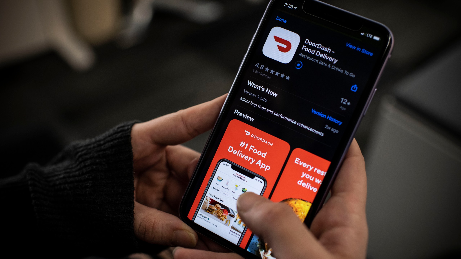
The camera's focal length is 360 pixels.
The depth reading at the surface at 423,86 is 308 millimeters.
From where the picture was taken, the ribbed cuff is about 220 millimeters away.
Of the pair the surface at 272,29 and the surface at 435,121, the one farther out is the surface at 435,121.
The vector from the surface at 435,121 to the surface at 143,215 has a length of 237 millimeters.
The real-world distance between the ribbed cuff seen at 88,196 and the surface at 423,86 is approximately 276 millimeters.
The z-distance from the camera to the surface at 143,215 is 217 millimeters.
